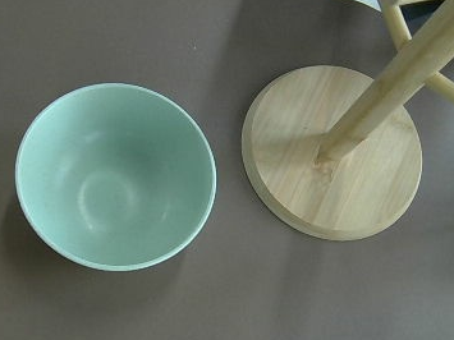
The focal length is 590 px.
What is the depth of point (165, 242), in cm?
40.6
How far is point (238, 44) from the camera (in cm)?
50.2
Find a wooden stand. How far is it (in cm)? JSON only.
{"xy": [330, 146], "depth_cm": 45.5}
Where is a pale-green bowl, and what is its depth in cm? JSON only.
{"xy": [114, 174], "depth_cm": 44.5}
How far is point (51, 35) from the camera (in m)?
0.481
